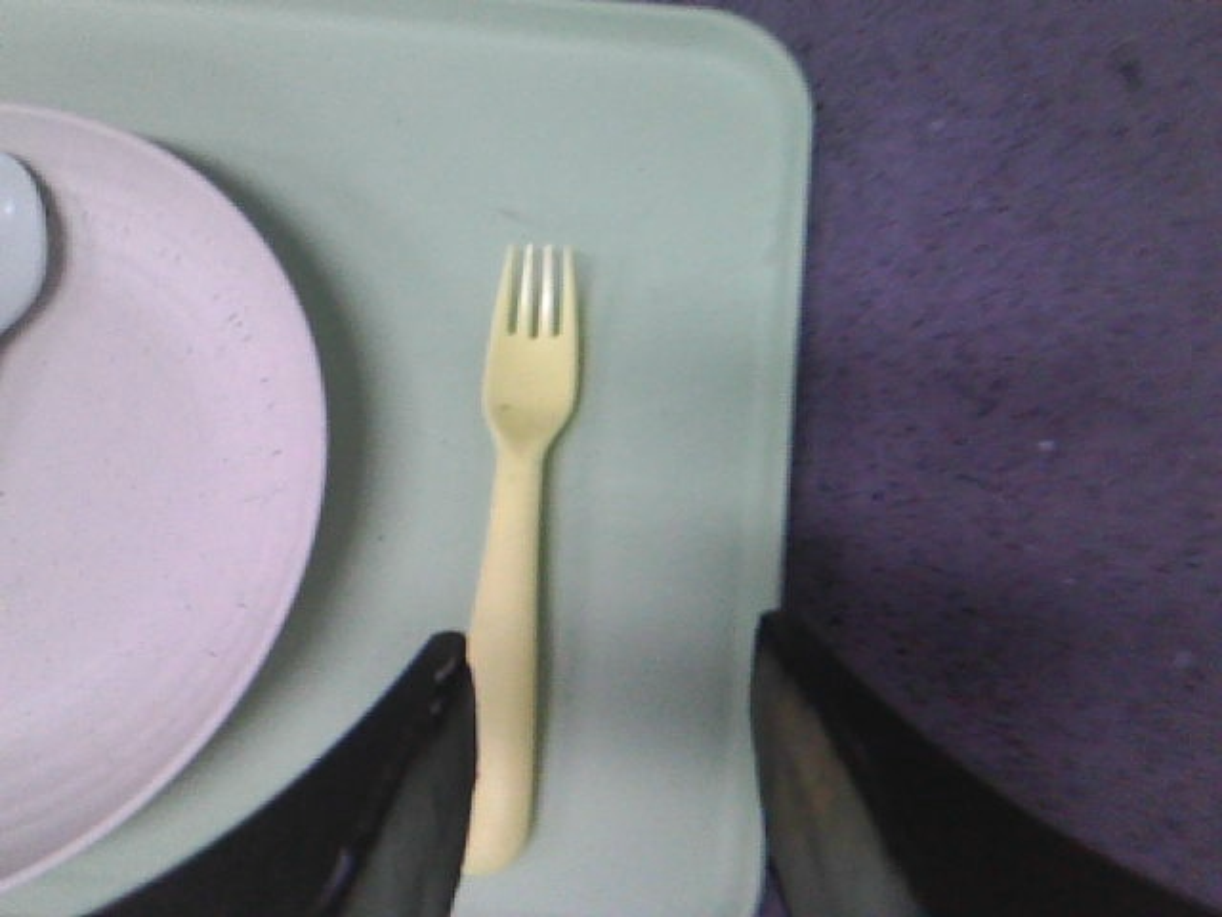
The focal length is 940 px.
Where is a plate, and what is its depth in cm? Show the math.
Pixel: (163, 421)
Endpoints: (163, 151), (163, 786)
Apparent size = 786 − 151 = 635 px
Real size ≈ 15.5 cm
Distance from the camera = focal length × real size / apparent size = 940 × 15.5 / 635 = 22.9 cm
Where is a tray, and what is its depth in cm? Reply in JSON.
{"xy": [396, 138], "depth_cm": 27.8}
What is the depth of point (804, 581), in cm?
25.0
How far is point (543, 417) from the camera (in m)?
0.254
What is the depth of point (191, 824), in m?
0.231
